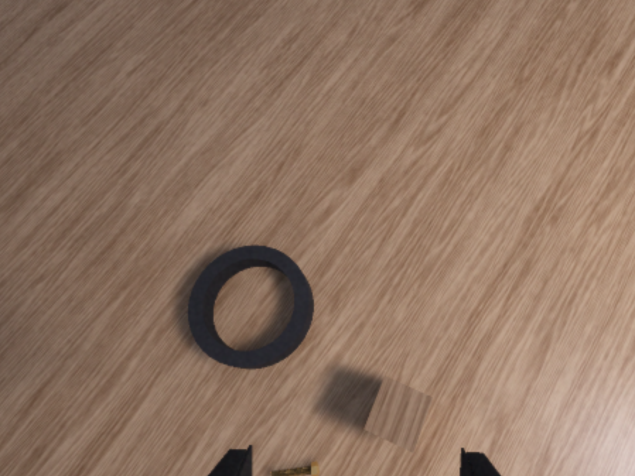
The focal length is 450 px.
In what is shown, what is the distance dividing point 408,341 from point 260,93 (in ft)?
0.96

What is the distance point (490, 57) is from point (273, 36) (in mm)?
237

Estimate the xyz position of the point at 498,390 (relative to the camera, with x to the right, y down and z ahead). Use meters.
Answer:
(0.143, 0.121, 0.344)

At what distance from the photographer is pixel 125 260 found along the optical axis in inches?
16.98

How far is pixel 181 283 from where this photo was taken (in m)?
0.41

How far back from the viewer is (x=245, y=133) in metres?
0.46

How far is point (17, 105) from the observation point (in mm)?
515

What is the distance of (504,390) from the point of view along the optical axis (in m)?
0.34

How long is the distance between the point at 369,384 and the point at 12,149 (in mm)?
436

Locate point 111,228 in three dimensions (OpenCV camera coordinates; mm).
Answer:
(-194, -10, 445)

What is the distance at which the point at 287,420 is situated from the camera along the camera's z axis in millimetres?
362

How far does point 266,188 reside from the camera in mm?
436

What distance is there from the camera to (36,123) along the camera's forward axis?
50.2cm
